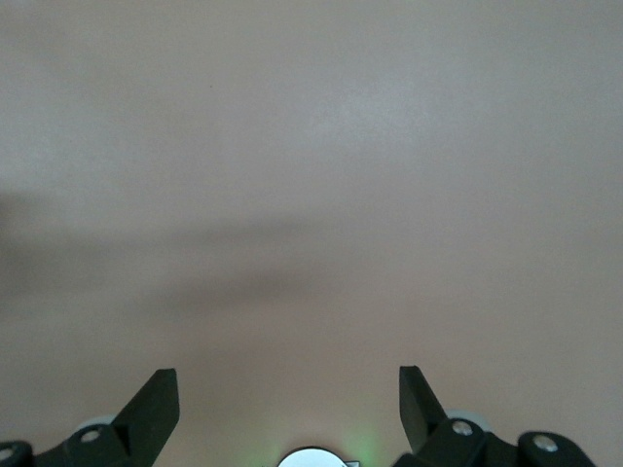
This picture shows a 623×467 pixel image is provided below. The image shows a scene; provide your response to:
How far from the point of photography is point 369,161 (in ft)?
2.008

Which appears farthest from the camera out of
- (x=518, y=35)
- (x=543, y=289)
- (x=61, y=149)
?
(x=543, y=289)

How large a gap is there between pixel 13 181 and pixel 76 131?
0.142 metres

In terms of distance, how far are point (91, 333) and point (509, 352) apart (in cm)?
75.7

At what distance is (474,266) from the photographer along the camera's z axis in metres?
0.644

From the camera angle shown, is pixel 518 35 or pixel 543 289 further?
pixel 543 289

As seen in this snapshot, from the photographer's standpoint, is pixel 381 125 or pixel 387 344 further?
pixel 387 344

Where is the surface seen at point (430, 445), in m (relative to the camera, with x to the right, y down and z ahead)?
(0.031, 0.056, 0.099)

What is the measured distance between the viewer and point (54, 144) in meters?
0.609

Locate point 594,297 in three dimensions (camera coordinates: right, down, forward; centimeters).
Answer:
(49.0, 10.9, 65.1)

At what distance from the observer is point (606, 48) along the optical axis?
0.570m

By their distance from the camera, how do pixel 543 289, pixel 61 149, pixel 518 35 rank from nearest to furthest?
pixel 518 35 < pixel 61 149 < pixel 543 289

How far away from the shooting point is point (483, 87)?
1.918 feet

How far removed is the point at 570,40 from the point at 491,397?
2.016 ft

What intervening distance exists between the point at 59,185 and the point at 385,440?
740 mm

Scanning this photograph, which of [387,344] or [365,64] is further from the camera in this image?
[387,344]

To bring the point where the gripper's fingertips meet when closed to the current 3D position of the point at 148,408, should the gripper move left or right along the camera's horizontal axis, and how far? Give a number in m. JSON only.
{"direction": "left", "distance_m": 0.044}

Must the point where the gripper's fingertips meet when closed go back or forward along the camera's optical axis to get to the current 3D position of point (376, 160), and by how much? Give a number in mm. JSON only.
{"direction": "forward", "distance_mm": 448}

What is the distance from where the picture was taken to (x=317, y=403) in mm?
699

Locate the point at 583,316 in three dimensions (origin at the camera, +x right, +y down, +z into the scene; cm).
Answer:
(47.7, 14.4, 65.9)

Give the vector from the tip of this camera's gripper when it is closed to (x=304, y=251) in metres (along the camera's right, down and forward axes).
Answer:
(-0.006, -0.032, 0.481)

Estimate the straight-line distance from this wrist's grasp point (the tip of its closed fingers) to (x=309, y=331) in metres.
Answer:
0.520

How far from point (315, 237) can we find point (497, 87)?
37.4 centimetres

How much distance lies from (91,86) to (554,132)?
73.9 centimetres

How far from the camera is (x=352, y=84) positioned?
23.09 inches

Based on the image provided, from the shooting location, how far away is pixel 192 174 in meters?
0.617

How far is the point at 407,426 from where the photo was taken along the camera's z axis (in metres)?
0.135
